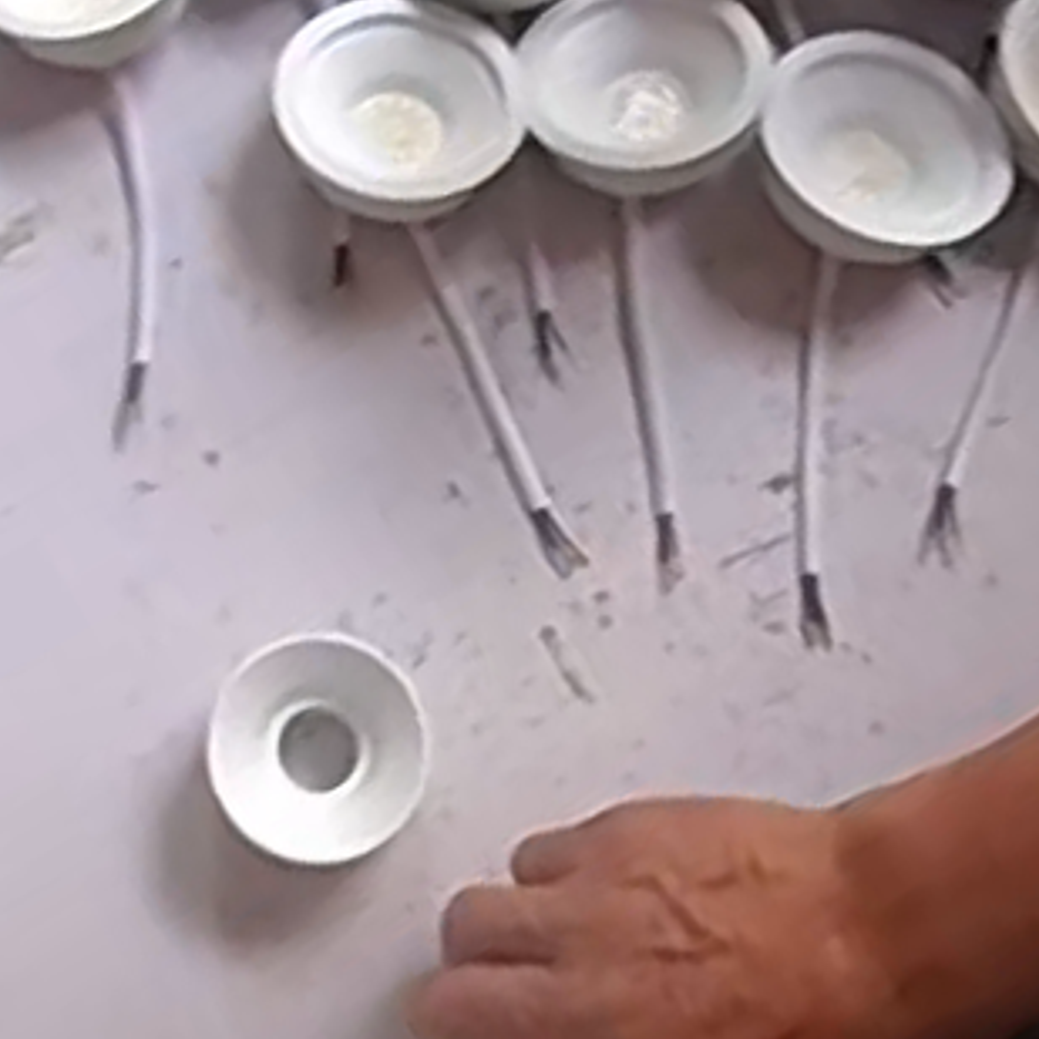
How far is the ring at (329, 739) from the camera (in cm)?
52.5
